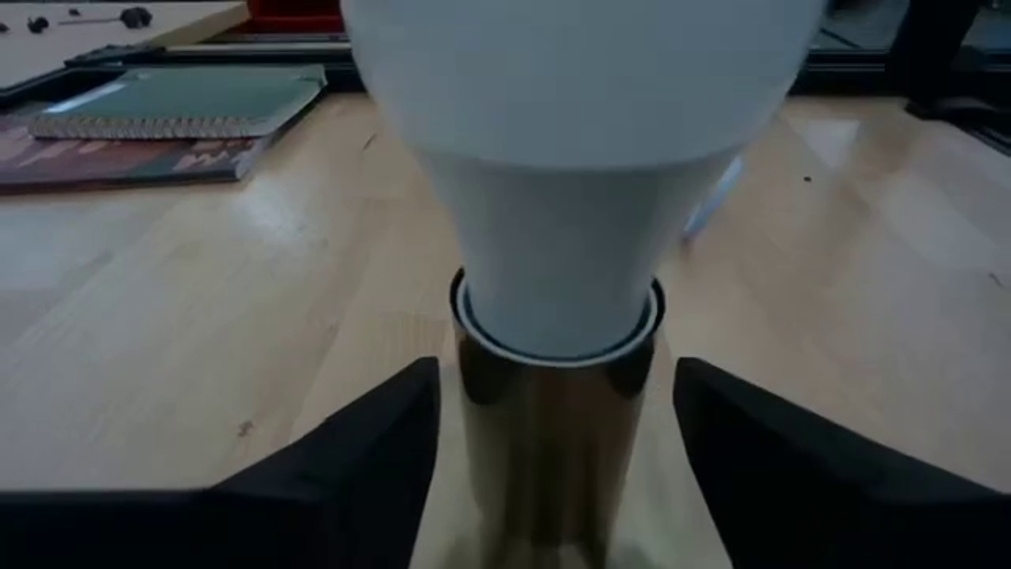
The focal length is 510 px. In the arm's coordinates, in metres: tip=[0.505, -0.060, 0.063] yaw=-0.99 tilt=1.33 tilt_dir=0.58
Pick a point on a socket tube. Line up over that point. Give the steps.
Socket tube: at (553, 418)
Spot straight below the gripper: (543, 530)
Gap right in the image ≈ -0.001 m
Gap up in the image ≈ -0.015 m (as if seen from straight overhead; perspective puts the point's pixel above the landing spot)
Image right, in the arm's axes = (cos(yaw), sin(yaw)) = (cos(-0.99), sin(-0.99)) = (0.549, -0.836)
Image up, in the arm's axes = (-sin(yaw), cos(yaw)) = (0.836, 0.549)
Move = gap right · image right + gap up · image up = -0.001 · (0.549, -0.836) + (-0.015) · (0.836, 0.549) = (-0.013, -0.007) m
Target = tip + move = (0.505, -0.060) + (-0.013, -0.007) = (0.492, -0.067) m
Distance to move = √((-0.013)² + (-0.007)²) = 0.015 m
Lined up before the move (within 0.02 m)? 0.015 < 0.02, so yes
